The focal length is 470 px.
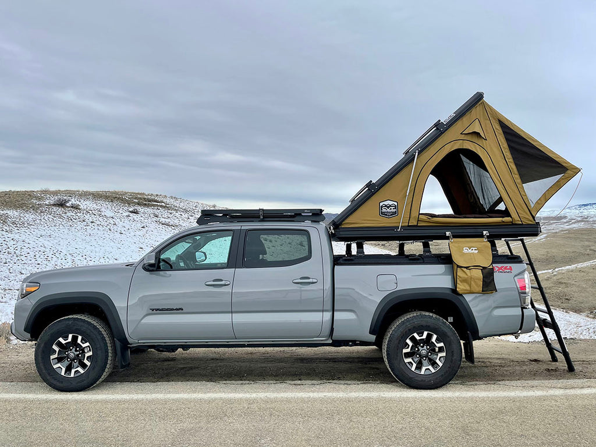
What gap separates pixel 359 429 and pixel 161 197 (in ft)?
134

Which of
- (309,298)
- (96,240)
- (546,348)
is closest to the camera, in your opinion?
(309,298)

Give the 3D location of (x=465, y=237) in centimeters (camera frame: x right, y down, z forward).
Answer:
(210, 18, 595)

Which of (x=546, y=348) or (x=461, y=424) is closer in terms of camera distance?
(x=461, y=424)

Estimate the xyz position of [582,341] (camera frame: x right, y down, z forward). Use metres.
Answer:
(5.45, 2.27, 9.09)

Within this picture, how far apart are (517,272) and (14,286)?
650 inches

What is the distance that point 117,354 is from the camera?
5.66m

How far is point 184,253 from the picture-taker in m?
5.84

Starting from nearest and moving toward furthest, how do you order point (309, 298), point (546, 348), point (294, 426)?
point (294, 426)
point (309, 298)
point (546, 348)

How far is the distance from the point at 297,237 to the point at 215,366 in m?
2.36

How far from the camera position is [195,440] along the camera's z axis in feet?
13.7

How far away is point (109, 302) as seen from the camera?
5637 mm

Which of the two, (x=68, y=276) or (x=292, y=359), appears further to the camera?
(x=292, y=359)

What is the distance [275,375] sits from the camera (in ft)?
20.5

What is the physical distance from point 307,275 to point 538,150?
3.61m

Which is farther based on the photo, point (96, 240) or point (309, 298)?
point (96, 240)

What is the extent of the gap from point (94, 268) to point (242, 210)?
6.43 feet

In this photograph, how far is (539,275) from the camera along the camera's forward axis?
64.4 ft

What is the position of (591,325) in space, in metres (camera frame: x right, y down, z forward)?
(6.61, 2.29, 10.69)

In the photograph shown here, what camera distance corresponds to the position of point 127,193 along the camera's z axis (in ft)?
136

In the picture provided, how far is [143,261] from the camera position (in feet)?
18.7

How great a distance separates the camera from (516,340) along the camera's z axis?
9.76m

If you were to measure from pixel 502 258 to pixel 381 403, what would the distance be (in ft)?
7.46
